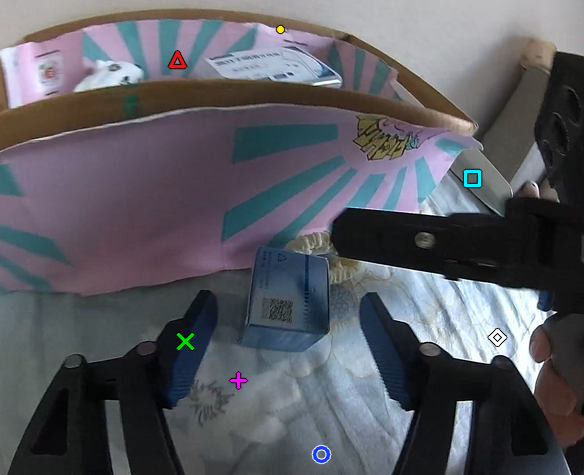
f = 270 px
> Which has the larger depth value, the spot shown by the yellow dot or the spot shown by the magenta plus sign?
the spot shown by the yellow dot
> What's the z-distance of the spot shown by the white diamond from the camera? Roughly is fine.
roughly 17 centimeters
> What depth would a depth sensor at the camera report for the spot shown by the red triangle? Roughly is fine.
roughly 19 centimeters
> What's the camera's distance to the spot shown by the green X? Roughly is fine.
roughly 9 centimeters
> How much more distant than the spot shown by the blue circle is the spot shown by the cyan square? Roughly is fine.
roughly 20 centimeters
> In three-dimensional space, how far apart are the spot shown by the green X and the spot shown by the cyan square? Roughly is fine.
roughly 36 centimeters
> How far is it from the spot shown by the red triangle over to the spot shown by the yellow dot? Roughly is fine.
roughly 10 centimeters
